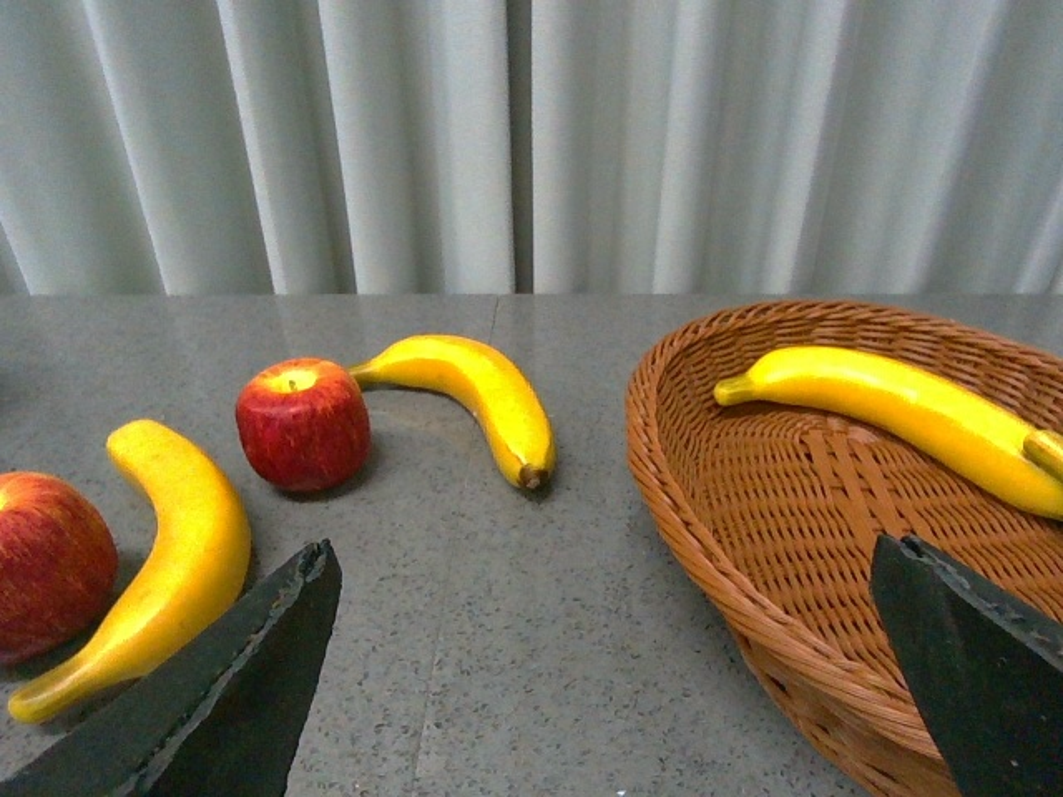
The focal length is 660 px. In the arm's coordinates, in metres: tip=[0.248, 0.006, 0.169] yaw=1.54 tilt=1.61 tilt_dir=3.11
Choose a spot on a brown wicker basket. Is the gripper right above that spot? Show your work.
Brown wicker basket: pixel (769, 498)
Where the gripper would land: below the picture
Offset right in the picture ≈ 0.109 m
Offset up in the picture ≈ 0.202 m
Picture right, in the arm's axes = (cos(yaw), sin(yaw)) = (cos(1.54), sin(1.54)) = (0.031, 1.000)
Picture up, in the arm's axes = (-sin(yaw), cos(yaw)) = (-1.000, 0.031)
Move = offset right × picture right + offset up × picture up = 0.109 × (0.031, 1.000) + 0.202 × (-1.000, 0.031) = (-0.199, 0.115) m
Target = tip + move = (0.248, 0.006) + (-0.199, 0.115) = (0.049, 0.121) m
Distance to move = √((-0.199)² + 0.115²) = 0.230 m
Lined up (within 0.02 m)? 0.230 ≥ 0.02, so no
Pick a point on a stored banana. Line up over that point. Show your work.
Stored banana: pixel (467, 369)
Where the gripper would land: below the picture
Offset right in the picture ≈ -0.054 m
Offset up in the picture ≈ 0.307 m
Picture right, in the arm's axes = (cos(yaw), sin(yaw)) = (cos(1.54), sin(1.54)) = (0.031, 1.000)
Picture up, in the arm's axes = (-sin(yaw), cos(yaw)) = (-1.000, 0.031)
Move = offset right × picture right + offset up × picture up = -0.054 × (0.031, 1.000) + 0.307 × (-1.000, 0.031) = (-0.309, -0.044) m
Target = tip + move = (0.248, 0.006) + (-0.309, -0.044) = (-0.061, -0.038) m
Distance to move = √((-0.309)² + (-0.044)²) = 0.312 m
Lined up before moving (within 0.02 m)? 0.312 ≥ 0.02, so no
